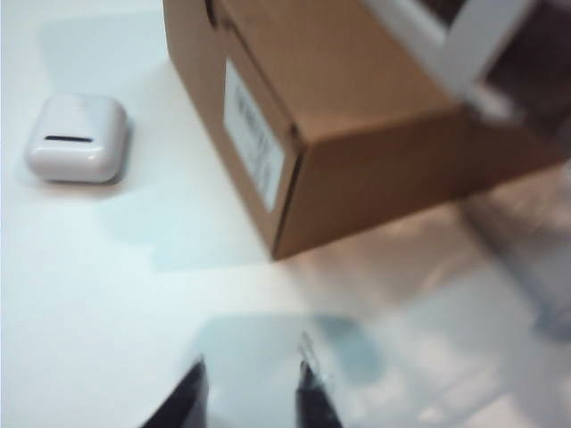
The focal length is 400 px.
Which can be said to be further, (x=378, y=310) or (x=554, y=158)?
(x=554, y=158)

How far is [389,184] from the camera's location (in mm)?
189

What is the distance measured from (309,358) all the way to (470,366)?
7.7 cm

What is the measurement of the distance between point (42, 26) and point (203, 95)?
14.4 centimetres

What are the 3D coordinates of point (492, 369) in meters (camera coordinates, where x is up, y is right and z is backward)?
(-0.073, 0.094, -0.192)

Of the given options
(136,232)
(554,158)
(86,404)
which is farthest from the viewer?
(554,158)

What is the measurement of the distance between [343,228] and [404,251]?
0.040 meters

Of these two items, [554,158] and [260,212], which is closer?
[260,212]

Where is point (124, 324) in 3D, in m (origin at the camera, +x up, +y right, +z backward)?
(-0.048, -0.074, -0.179)

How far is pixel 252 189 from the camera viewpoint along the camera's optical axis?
0.200 metres

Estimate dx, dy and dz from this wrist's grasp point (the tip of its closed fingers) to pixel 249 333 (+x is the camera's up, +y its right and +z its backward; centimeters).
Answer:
(-1.6, -1.1, -9.0)

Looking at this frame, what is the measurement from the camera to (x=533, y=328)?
208mm

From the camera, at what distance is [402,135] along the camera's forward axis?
157mm

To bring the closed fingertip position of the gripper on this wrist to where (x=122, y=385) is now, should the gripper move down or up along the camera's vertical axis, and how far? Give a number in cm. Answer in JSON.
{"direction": "down", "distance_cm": 3.2}

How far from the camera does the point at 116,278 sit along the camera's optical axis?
0.190 meters

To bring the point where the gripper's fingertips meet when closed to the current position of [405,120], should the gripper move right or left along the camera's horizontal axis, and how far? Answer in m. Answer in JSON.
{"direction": "right", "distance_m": 0.051}

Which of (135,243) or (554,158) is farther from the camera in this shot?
(554,158)

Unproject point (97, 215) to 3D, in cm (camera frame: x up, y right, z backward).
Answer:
(0.0, -9.9, -20.6)

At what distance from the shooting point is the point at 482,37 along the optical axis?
0.471 feet

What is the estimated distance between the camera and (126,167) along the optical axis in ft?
0.736

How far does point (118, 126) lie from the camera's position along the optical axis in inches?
8.46

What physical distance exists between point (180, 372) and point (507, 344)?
15.6cm

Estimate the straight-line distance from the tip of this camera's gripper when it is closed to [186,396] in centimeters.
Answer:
1.8

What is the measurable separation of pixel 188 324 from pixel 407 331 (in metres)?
0.104

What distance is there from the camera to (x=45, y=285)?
18.3cm

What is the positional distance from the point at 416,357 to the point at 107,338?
0.455 feet

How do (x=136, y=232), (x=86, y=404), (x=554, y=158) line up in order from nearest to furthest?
(x=86, y=404) → (x=136, y=232) → (x=554, y=158)
